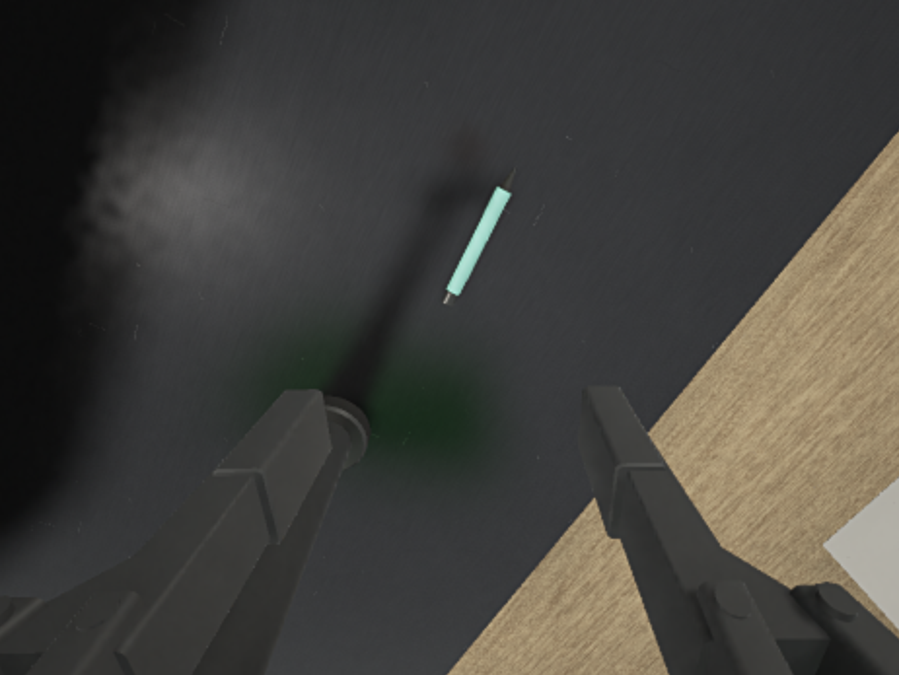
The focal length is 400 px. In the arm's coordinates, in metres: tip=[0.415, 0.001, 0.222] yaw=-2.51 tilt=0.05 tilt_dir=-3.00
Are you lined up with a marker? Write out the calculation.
Marker: pixel (479, 240)
Going straight down, the gripper lands at: (463, 233)
Offset right in the image ≈ 0.015 m
Offset up in the image ≈ -0.003 m
Image right, in the arm's axes = (cos(yaw), sin(yaw)) = (cos(-2.51), sin(-2.51)) = (-0.807, -0.590)
Image up, in the arm's axes = (-sin(yaw), cos(yaw)) = (0.590, -0.807)
Move = offset right × image right + offset up × image up = 0.015 × (-0.807, -0.590) + (-0.003) × (0.590, -0.807) = (-0.014, -0.006) m
New position = tip + move = (0.415, 0.001) + (-0.014, -0.006) = (0.401, -0.005) m
Distance to move = √((-0.014)² + (-0.006)²) = 0.015 m
Lined up (within 0.02 m)? 0.015 < 0.02, so yes
